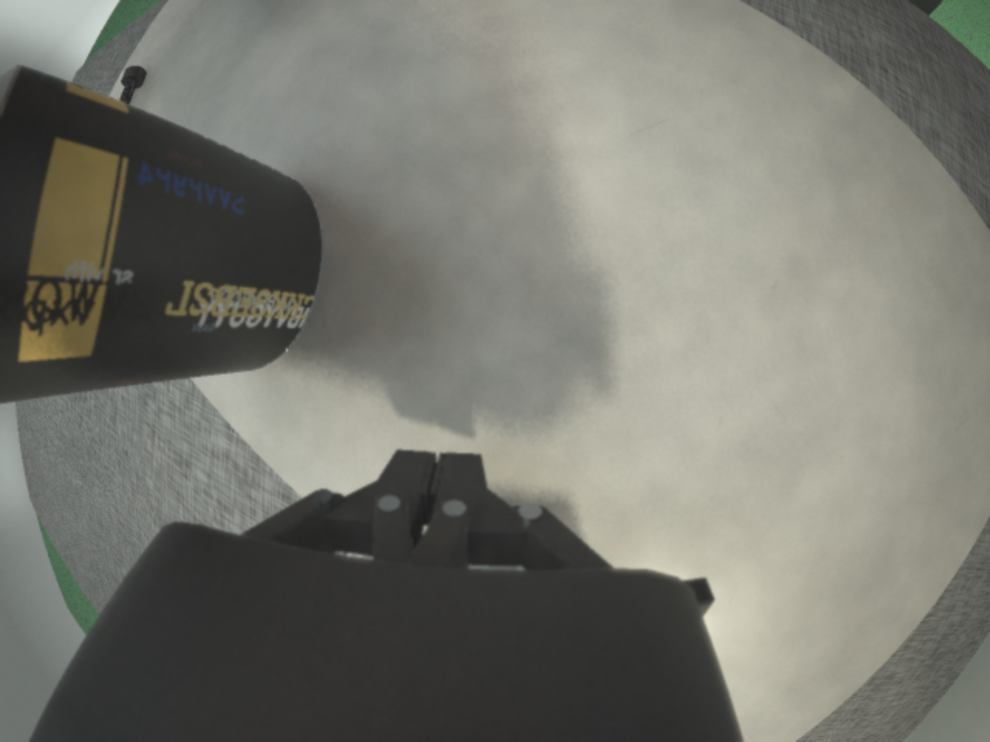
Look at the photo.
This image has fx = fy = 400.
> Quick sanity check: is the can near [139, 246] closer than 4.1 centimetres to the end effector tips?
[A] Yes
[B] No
B
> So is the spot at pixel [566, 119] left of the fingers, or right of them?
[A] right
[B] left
A
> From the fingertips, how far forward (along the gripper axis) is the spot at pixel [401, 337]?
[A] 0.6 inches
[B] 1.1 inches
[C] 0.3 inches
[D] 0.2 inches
B
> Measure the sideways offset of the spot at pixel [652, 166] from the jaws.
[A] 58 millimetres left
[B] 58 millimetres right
B
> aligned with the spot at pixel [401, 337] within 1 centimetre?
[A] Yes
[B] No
B
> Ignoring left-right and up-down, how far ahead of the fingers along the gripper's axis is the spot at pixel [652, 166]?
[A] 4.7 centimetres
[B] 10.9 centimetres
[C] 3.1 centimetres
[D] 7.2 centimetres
C
